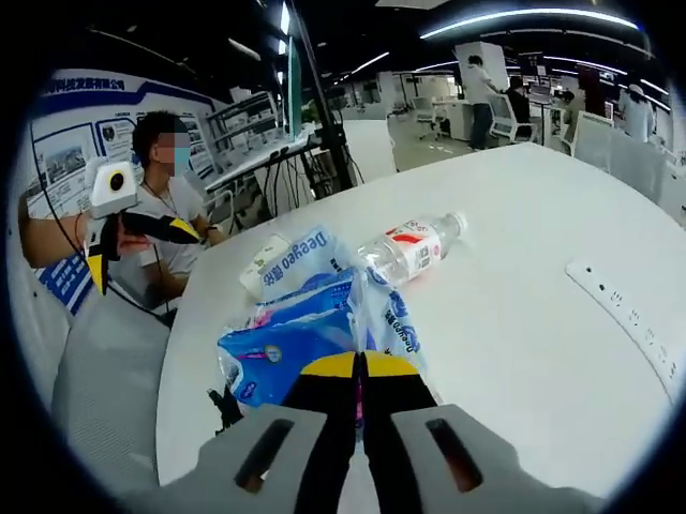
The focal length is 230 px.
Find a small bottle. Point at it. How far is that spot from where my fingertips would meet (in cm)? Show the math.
Where the fingertips would meet: at (373, 342), depth ≈ 12.8 cm
Small bottle: at (413, 246), depth ≈ 23.2 cm
Ahead = object depth - fingertip depth = 23.2 - 12.8 = 10.4 cm
Right of the fingertips ≈ 5.0 cm
Down from the fingertips ≈ -5.9 cm
Total distance = √(ahead² + right² + down²) = √(10.4² + 5.0² + (-5.9)²) = 13.0 cm
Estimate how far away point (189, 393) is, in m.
0.183
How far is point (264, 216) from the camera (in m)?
2.089
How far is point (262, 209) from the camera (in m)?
2.090
